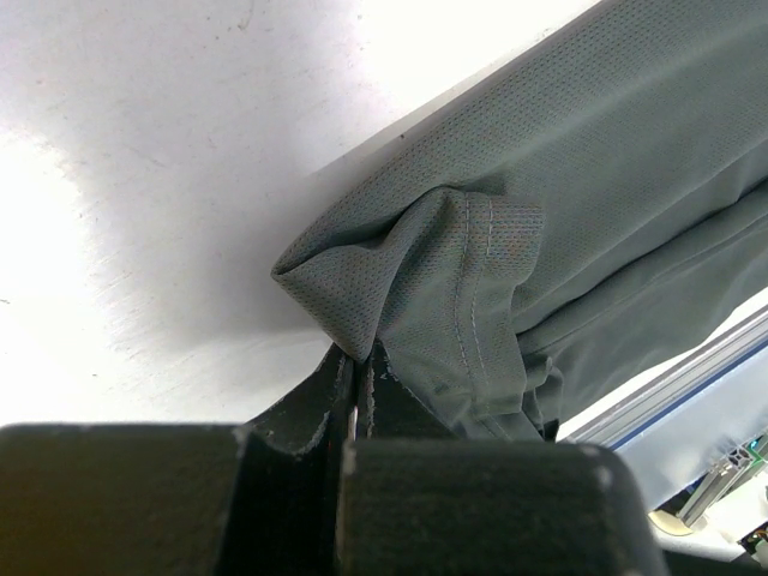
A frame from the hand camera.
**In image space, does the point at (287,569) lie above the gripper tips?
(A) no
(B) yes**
A

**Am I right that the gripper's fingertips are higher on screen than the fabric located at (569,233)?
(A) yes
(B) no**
B

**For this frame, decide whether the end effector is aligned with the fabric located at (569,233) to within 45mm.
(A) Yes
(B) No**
B

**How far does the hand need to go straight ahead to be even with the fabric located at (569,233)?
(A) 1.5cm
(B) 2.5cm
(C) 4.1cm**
C

